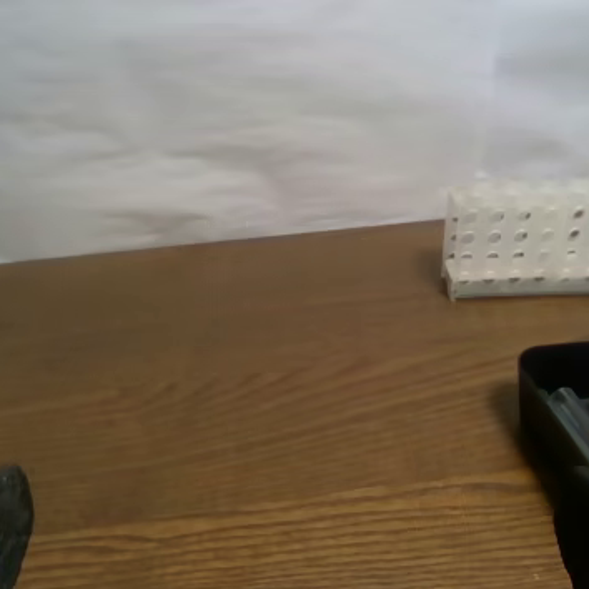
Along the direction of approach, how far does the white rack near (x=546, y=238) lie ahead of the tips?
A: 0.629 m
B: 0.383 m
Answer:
B
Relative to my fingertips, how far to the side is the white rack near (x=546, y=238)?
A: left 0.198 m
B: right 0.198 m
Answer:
B
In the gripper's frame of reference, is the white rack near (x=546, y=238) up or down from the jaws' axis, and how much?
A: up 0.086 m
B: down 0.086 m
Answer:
B
